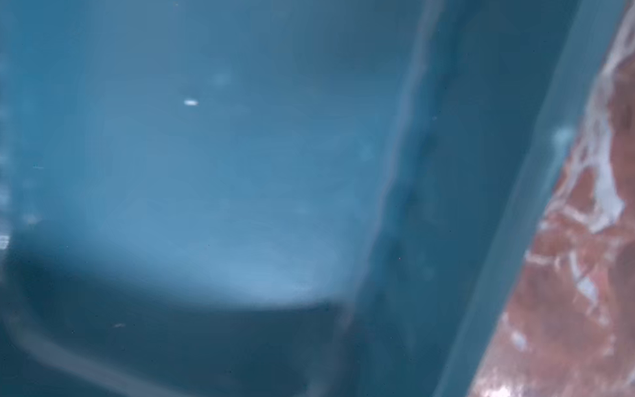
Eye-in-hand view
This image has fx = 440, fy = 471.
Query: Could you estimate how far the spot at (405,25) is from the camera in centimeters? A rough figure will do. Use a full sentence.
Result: The distance from the camera to the spot at (405,25) is 13 cm.
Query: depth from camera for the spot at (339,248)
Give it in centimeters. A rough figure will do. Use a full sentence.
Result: The depth of the spot at (339,248) is 15 cm.
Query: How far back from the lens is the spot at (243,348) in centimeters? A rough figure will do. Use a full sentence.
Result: Relative to the camera, the spot at (243,348) sits at a depth of 16 cm.
